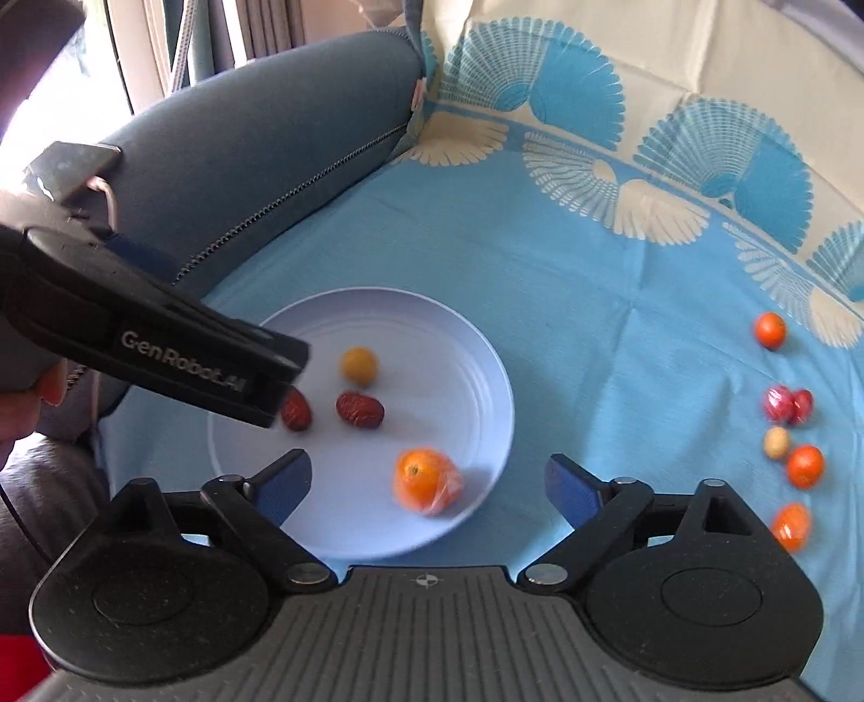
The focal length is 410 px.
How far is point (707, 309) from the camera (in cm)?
33.6
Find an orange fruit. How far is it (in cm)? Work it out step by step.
Location: (427, 481)
Edges: (395, 471), (460, 492)
Size in the image = sqrt((460 - 395)^2 + (492 - 471)^2) = 68 px
True size ≈ 3.8 cm
Distance from the camera = focal length * true size / size in the image = 410 * 3.8 / 68 = 22.9 cm
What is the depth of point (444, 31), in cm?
43.1
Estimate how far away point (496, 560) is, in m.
0.21
